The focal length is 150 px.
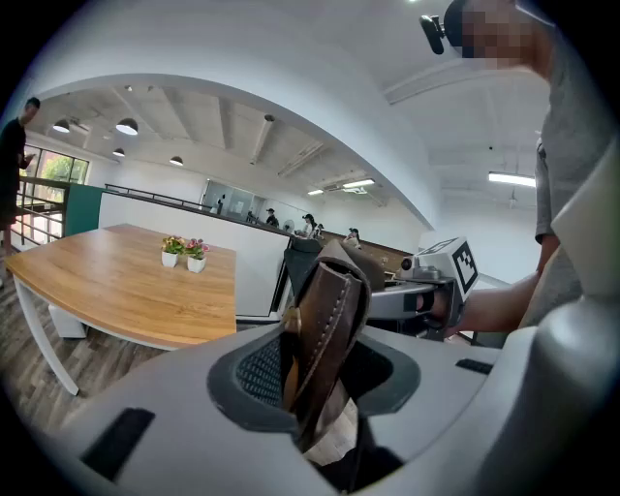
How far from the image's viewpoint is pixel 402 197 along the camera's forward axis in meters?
2.19

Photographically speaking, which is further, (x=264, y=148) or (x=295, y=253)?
(x=264, y=148)

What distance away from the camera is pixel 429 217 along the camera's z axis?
2.67 meters

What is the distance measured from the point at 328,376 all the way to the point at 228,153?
675.9cm

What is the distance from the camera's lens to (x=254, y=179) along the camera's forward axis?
542.1 cm

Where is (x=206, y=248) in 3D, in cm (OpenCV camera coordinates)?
(-48.5, 0.4, 60.7)

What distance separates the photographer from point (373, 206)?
15.577 feet

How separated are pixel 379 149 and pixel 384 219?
10.017ft

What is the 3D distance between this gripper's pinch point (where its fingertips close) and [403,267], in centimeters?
15.6

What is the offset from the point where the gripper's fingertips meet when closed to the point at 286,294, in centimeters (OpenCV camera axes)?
(-28.6, 50.6, 155.9)

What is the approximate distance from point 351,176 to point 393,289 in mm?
4899

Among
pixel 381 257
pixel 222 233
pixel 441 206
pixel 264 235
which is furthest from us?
pixel 381 257

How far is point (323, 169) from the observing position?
4685 mm

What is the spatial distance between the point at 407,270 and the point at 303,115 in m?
1.72

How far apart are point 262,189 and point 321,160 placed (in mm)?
2739

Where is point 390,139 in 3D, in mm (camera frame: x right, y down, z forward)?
(1236, -1662, 1762)

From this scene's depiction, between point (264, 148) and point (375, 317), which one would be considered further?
point (264, 148)

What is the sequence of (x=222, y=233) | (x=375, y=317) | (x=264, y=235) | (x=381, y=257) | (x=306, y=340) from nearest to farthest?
(x=306, y=340) < (x=375, y=317) < (x=222, y=233) < (x=264, y=235) < (x=381, y=257)

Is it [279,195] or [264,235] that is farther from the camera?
[279,195]

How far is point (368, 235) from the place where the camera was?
4.69 m

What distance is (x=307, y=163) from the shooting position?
459.3 cm

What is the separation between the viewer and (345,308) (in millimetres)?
72

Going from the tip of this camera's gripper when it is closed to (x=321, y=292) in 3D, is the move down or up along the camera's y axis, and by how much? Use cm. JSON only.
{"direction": "up", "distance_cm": 2.9}

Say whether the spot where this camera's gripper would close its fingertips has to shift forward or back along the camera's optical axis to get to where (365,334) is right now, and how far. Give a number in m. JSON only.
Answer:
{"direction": "back", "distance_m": 0.032}

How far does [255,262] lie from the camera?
1.31m

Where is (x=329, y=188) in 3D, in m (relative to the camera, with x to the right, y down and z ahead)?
(0.744, -2.212, 5.200)

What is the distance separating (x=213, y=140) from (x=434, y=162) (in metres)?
6.79
